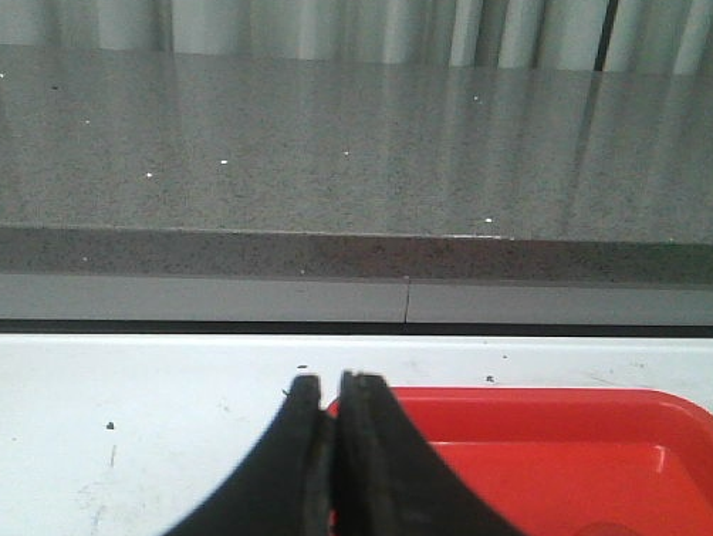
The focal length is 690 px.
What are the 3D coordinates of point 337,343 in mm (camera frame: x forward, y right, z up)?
(579, -16, -63)

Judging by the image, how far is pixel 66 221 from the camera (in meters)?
0.534

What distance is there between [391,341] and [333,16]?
2.317ft

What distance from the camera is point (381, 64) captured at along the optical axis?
111.8cm

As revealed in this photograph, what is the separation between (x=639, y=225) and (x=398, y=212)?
0.201 m

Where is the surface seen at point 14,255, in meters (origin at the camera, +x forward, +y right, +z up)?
(0.534, -0.263, 0.010)

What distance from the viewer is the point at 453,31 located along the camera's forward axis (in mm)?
1131

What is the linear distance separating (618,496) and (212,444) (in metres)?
0.262

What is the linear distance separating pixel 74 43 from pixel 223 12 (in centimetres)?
24.5

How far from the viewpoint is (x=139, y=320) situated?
1.900ft

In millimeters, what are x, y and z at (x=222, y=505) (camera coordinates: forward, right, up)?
(78, -15, -26)

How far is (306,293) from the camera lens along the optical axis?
0.572m

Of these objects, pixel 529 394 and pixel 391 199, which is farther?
pixel 391 199

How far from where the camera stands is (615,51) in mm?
1161

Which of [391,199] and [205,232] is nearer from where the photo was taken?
[205,232]

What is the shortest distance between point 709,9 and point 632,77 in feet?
0.544

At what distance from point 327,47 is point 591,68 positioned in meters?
0.440

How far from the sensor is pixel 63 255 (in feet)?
1.760

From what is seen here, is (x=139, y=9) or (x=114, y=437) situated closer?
(x=114, y=437)

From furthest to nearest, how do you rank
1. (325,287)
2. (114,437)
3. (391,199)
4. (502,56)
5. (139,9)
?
(502,56) > (139,9) > (391,199) > (325,287) > (114,437)

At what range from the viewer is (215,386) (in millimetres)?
520

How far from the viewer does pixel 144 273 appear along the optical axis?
0.549 meters

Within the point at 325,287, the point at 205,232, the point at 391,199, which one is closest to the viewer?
the point at 205,232
